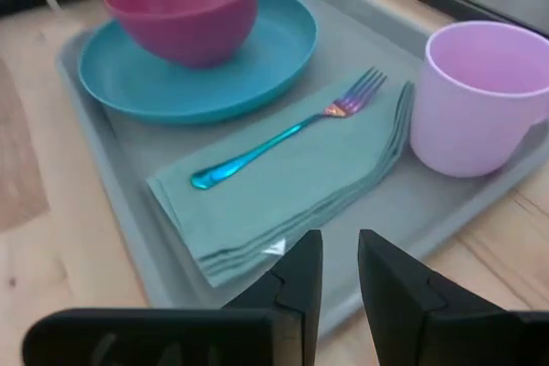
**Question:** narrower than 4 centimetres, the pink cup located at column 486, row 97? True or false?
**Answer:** false

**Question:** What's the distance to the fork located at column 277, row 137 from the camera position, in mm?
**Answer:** 299 millimetres

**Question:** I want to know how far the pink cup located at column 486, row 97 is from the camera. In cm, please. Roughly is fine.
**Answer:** 20 centimetres

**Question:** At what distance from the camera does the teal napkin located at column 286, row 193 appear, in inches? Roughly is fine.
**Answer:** 11 inches

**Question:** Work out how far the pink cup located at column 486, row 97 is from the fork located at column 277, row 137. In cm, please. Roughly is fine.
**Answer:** 17 centimetres

